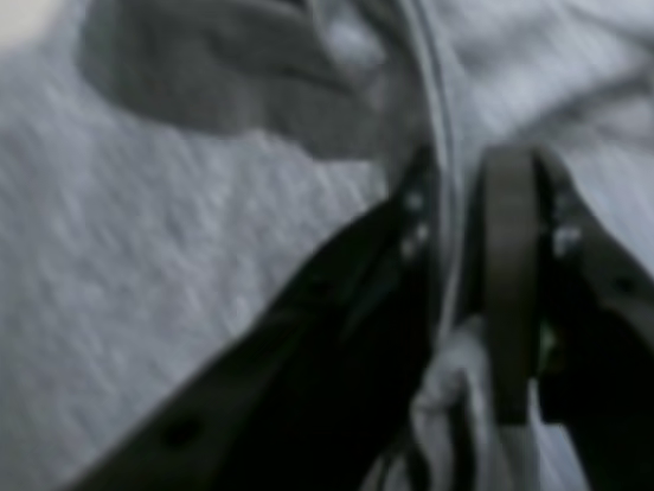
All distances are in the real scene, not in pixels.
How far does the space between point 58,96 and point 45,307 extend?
46 mm

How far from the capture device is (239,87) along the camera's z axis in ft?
0.514

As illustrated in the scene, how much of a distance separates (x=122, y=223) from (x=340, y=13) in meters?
0.067

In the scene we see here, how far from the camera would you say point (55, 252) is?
15.5 cm

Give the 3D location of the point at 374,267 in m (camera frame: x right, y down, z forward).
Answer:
(0.007, 0.003, 0.090)

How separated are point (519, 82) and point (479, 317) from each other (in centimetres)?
9.6

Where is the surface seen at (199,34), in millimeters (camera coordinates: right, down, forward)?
(-28, -49, 155)

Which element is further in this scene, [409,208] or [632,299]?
[409,208]

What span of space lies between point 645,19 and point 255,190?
0.393ft

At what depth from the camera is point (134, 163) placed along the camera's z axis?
15.8 cm

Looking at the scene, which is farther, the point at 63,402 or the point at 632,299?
the point at 63,402

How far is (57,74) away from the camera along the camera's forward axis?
15.9 centimetres

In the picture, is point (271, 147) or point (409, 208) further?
point (271, 147)

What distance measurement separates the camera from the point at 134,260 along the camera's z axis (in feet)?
0.510

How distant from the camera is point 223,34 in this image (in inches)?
6.05

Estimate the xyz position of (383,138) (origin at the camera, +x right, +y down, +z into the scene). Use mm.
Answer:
(13, -25, 148)

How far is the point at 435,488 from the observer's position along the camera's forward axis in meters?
0.097

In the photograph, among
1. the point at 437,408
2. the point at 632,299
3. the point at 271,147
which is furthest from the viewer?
the point at 271,147

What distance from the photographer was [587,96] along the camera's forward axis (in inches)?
6.86

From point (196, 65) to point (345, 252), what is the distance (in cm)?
8.3

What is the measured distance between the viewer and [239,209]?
0.508 ft

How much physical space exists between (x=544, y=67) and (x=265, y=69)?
0.250ft

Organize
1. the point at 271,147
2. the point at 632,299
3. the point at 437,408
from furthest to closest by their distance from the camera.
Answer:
the point at 271,147 → the point at 437,408 → the point at 632,299
